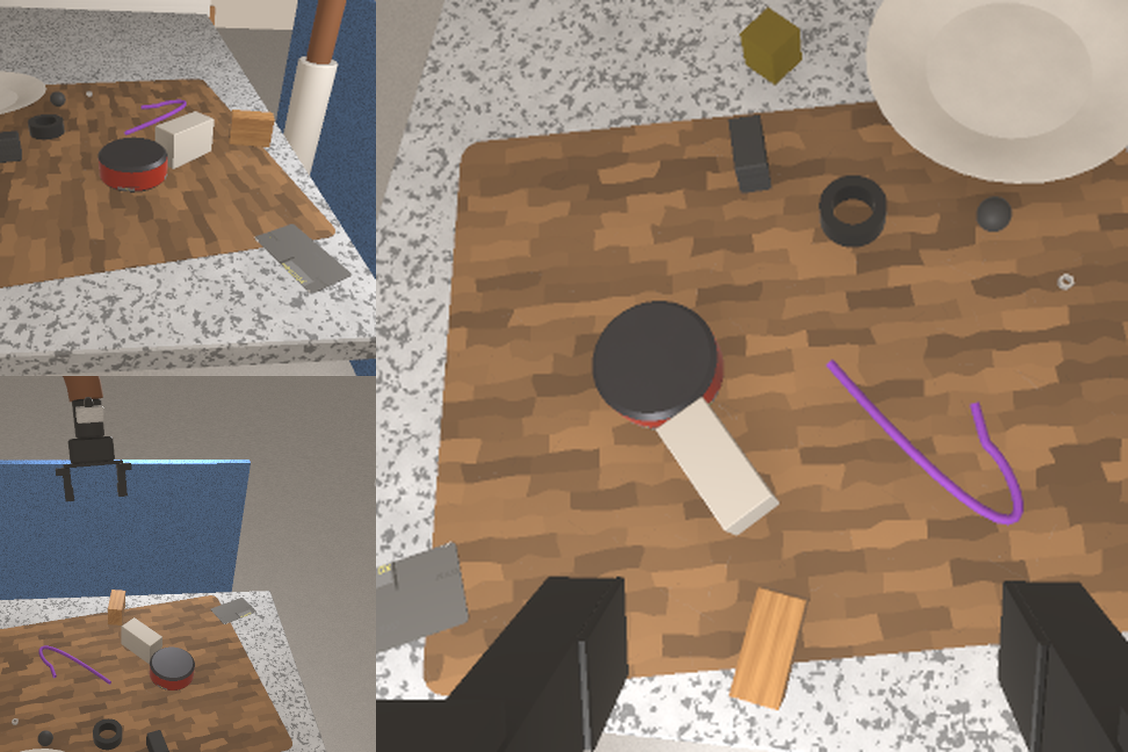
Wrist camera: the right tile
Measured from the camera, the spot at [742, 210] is 520 millimeters away.
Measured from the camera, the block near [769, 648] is 385 millimeters away.
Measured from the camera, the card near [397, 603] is 467 millimeters away.
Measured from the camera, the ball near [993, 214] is 466 millimeters away.
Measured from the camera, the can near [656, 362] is 455 millimeters away.
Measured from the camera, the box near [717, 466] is 413 millimeters away.
